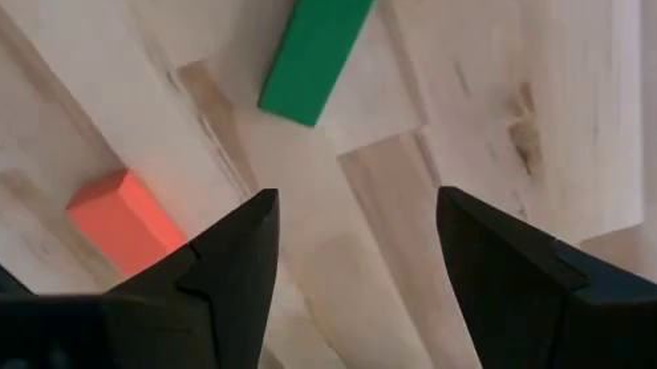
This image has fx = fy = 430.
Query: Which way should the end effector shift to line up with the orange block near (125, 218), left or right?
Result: For the orange block near (125, 218), it's left.
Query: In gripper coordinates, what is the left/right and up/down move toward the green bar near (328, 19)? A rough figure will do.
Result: In gripper coordinates, pointing the fingers straight at the green bar near (328, 19) calls for a shift of 1 centimetre to the left and 4 centimetres up.
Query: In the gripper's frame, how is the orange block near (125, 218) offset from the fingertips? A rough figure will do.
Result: Go 10 centimetres to the left, 5 centimetres down and 7 centimetres forward.
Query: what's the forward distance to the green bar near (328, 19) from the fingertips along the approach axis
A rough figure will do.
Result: 6 centimetres.
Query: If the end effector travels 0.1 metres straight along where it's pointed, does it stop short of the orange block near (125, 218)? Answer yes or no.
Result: no
